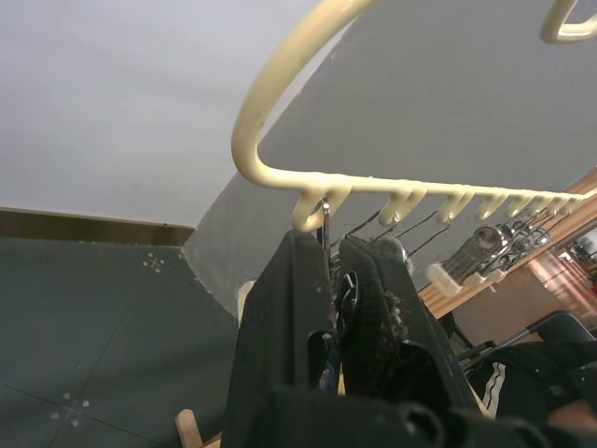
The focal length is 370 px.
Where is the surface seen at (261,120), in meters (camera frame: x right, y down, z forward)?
(-0.008, -0.022, 0.078)

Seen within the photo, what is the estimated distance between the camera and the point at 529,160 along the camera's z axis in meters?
0.607

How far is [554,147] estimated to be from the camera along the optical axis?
56.5 cm

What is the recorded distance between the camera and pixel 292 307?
0.064 m

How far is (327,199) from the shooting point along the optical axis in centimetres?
9.9

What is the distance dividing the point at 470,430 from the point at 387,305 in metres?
0.024

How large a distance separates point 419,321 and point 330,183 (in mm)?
43

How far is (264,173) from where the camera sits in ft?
0.277

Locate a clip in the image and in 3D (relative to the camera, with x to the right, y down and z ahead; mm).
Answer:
(349, 297), at (11, 16, 79)

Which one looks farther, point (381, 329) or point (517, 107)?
point (517, 107)

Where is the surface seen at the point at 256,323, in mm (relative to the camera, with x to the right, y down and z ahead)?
(-8, 19, 68)

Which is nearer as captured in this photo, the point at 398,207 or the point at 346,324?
the point at 346,324

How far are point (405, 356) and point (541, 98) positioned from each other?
0.664m

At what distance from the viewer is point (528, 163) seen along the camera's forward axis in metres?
0.610

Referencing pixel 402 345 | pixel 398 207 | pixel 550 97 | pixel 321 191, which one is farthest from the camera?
pixel 550 97

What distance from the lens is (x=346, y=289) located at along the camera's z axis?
8.0 cm

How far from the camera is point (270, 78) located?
0.075m

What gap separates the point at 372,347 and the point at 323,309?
0.013 m
